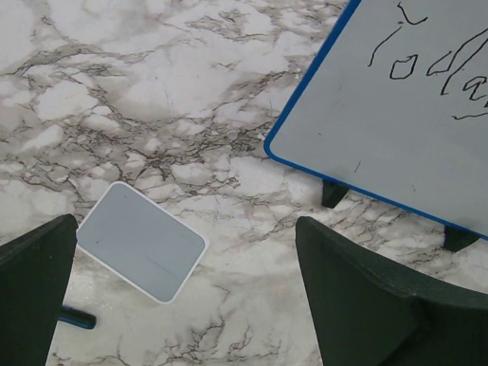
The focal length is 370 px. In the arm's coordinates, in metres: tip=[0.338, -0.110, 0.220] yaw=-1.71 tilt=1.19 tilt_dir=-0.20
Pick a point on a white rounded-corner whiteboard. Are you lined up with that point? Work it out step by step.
White rounded-corner whiteboard: at (145, 245)
Where the gripper would land, going straight down: (164, 263)
Offset right in the image ≈ -0.017 m
Offset up in the image ≈ 0.016 m
Image right, in the arm's axes = (cos(yaw), sin(yaw)) = (cos(-1.71), sin(-1.71)) = (-0.139, -0.990)
Image up, in the arm's axes = (-sin(yaw), cos(yaw)) = (0.990, -0.139)
Move = offset right * image right + offset up * image up = -0.017 * (-0.139, -0.990) + 0.016 * (0.990, -0.139) = (0.018, 0.015) m
New position = tip + move = (0.338, -0.110) + (0.018, 0.015) = (0.356, -0.095) m
Distance to move = sqrt(0.018^2 + 0.015^2) = 0.023 m
Lined up (within 0.02 m)? 0.023 >= 0.02, so no
